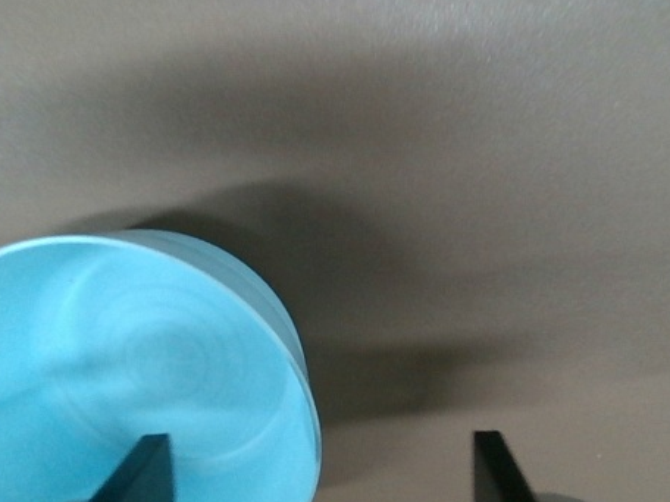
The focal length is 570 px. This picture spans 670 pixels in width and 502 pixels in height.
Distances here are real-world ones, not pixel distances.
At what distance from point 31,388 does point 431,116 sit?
6.53 inches

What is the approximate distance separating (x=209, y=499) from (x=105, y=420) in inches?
1.93

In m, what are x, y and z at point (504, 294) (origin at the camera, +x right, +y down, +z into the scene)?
(0.057, 0.014, 0.188)

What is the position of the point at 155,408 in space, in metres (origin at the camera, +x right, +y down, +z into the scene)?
(-0.065, 0.058, 0.211)

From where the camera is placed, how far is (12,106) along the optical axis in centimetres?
18.2

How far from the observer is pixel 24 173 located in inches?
7.42

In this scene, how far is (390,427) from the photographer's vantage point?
0.207 m

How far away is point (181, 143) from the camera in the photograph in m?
0.181

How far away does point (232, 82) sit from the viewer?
0.174m

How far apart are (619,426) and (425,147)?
0.122m

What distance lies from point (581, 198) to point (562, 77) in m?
0.038

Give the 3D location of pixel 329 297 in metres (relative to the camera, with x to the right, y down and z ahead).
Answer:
(-0.002, 0.016, 0.194)

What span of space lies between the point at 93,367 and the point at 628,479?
199mm

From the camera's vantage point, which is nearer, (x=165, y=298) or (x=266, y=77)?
(x=266, y=77)

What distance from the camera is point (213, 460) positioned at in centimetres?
21.3

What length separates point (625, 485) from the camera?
0.206m

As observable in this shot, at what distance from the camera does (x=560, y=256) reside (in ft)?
0.595

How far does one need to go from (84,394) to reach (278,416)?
2.82 inches

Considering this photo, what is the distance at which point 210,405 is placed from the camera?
8.18 inches

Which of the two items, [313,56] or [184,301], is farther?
[184,301]

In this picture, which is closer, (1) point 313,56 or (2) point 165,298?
(1) point 313,56
